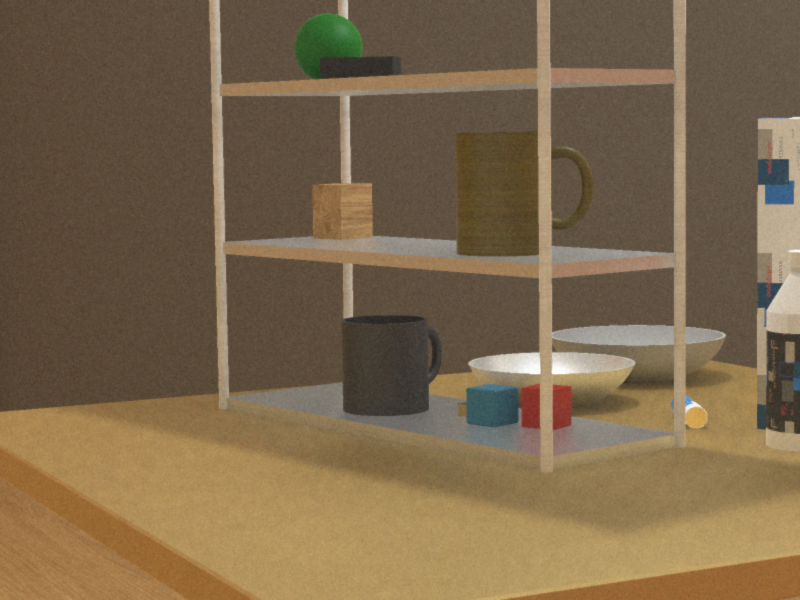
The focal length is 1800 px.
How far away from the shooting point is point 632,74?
1475 mm

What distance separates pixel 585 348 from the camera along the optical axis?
1.893m

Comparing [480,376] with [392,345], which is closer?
[392,345]

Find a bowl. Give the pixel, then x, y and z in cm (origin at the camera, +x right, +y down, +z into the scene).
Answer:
[562,362], at (16.8, 6.5, 186.3)

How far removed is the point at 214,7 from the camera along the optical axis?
1.749 m

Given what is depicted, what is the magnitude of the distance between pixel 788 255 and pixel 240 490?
20.06 inches

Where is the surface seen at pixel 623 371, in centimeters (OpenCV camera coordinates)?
(21.6, 6.9, 174.3)

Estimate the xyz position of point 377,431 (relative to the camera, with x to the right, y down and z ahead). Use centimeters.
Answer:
(-2.0, 11.7, 160.5)

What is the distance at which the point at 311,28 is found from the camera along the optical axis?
1725 mm

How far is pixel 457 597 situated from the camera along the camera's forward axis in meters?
1.057

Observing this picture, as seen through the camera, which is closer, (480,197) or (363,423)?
(480,197)

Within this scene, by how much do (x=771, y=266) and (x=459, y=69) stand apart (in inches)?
138.74

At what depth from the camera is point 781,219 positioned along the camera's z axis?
1.596m

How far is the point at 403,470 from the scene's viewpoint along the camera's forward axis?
1.452m

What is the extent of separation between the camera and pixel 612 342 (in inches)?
80.45

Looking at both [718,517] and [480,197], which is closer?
[718,517]

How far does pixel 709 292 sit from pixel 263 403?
318.7 cm

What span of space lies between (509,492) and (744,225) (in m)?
3.479
